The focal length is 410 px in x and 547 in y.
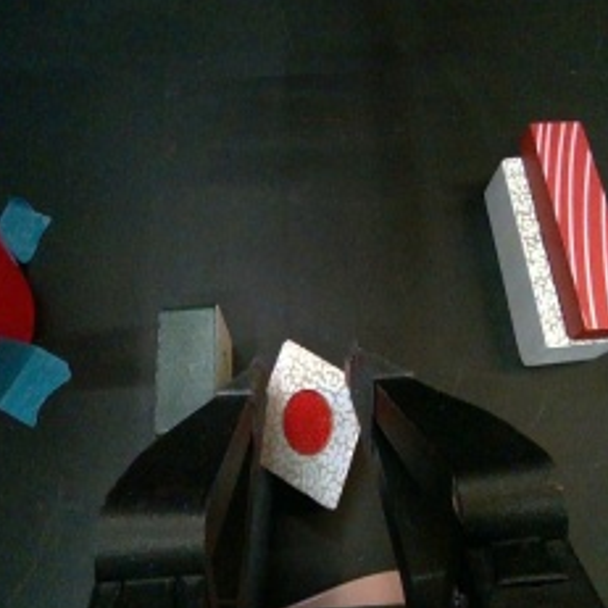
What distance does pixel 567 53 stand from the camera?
0.771ft

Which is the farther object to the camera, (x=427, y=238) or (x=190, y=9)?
(x=190, y=9)

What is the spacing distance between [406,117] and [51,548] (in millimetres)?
220

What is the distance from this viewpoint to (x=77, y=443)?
0.554 ft

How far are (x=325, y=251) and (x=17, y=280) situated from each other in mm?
132

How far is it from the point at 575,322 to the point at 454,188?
7.5 cm

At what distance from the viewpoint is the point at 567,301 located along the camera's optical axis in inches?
6.47

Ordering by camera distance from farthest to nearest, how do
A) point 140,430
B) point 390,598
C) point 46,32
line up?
point 46,32 > point 140,430 > point 390,598

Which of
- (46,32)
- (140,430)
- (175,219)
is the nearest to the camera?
(140,430)

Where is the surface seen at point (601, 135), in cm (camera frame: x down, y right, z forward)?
(-6.7, 15.8, 21.9)

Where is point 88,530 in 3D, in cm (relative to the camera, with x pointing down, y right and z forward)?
(6.7, -8.5, 16.0)

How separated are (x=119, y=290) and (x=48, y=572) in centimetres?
8.9

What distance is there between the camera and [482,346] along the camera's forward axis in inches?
7.28

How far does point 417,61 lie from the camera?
231mm

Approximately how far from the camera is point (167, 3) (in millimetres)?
238

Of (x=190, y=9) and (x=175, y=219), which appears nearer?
(x=175, y=219)

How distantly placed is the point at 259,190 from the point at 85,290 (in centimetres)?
8.8

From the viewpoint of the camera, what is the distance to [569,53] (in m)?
0.235

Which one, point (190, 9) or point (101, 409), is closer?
point (101, 409)

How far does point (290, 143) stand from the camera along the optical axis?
0.213 meters

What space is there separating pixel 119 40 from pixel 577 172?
237 millimetres

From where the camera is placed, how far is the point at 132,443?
16.9cm

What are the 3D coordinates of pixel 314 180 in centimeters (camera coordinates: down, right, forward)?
(-4.6, 0.5, 20.7)
